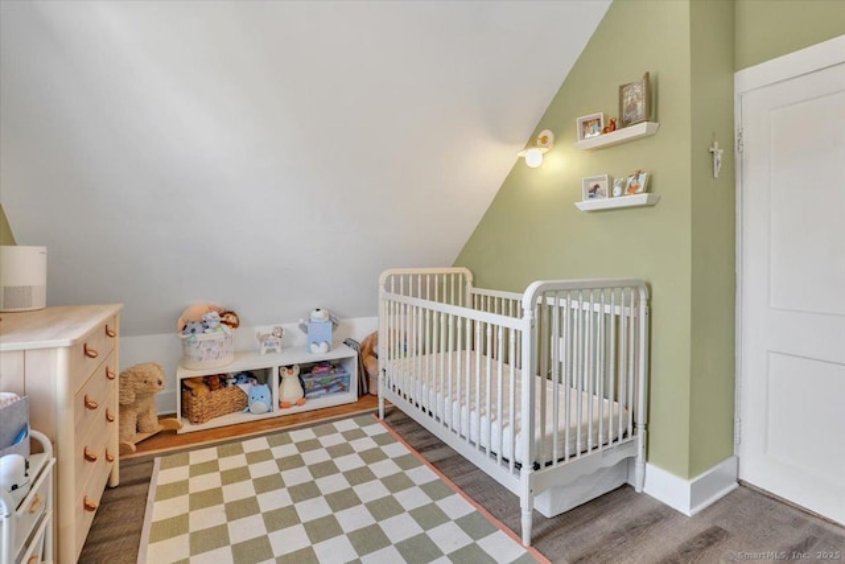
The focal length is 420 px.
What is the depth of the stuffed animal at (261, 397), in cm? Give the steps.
Edges: (259, 384), (259, 414)
Real size ≈ 21.4 cm
Apparent size = 414 − 384 = 30 px
Depth = focal length × real size ÷ apparent size = 420 × 21.4 ÷ 30 = 299.6 cm
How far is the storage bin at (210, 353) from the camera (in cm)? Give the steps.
Edges: (181, 350), (234, 350)
Real size ≈ 35.7 cm
Apparent size = 234 − 181 = 53 px
Depth = focal length × real size ÷ apparent size = 420 × 35.7 ÷ 53 = 282.9 cm
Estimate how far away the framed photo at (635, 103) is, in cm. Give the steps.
Edges: (645, 72), (646, 122)
Real size ≈ 23.1 cm
Apparent size = √((646 − 645)² + (122 − 72)²) = 50 px
Depth = focal length × real size ÷ apparent size = 420 × 23.1 ÷ 50 = 194.0 cm
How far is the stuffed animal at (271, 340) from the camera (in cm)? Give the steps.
Edges: (275, 325), (274, 352)
Real size ≈ 20.4 cm
Apparent size = √((275 − 274)² + (352 − 325)²) = 27 px
Depth = focal length × real size ÷ apparent size = 420 × 20.4 ÷ 27 = 317.3 cm
